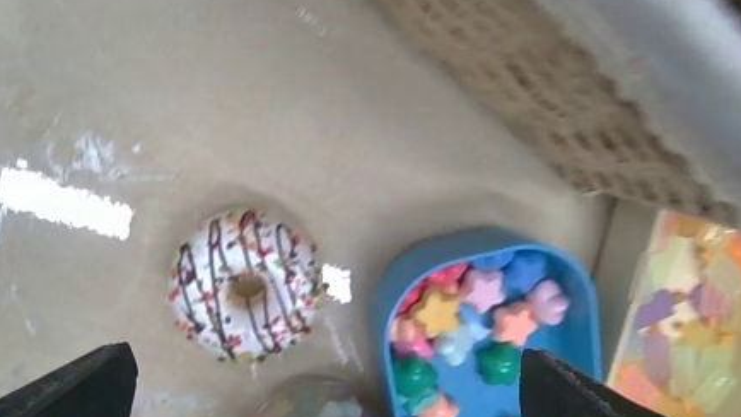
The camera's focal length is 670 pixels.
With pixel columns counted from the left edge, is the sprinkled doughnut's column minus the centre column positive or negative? negative
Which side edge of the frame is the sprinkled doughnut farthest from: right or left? right
